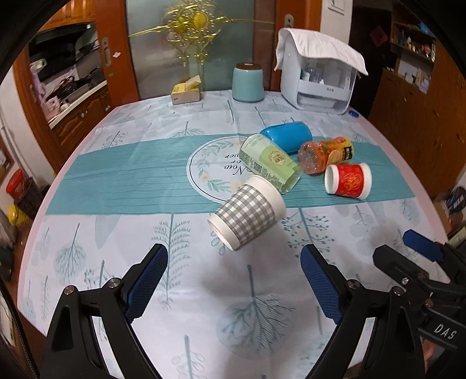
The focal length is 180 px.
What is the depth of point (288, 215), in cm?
27.5
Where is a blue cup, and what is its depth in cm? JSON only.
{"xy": [287, 137], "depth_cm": 33.6}
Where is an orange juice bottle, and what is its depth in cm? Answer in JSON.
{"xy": [326, 154], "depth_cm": 29.5}
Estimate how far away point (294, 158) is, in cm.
36.2
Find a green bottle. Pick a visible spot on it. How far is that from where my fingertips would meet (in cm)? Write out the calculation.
Where the fingertips would meet: pixel (231, 244), depth ≈ 13.1 cm
Green bottle: pixel (269, 163), depth ≈ 27.9 cm
Forward = object depth - fingertip depth = 27.9 - 13.1 = 14.8 cm
Right of the fingertips ≈ 6.1 cm
Down from the fingertips ≈ -9.0 cm
Total distance = √(forward² + right² + down²) = √(14.8² + 6.1² + (-9.0)²) = 18.4 cm
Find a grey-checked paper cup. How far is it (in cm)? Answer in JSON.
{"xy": [247, 213], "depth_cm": 21.0}
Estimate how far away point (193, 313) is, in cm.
18.4
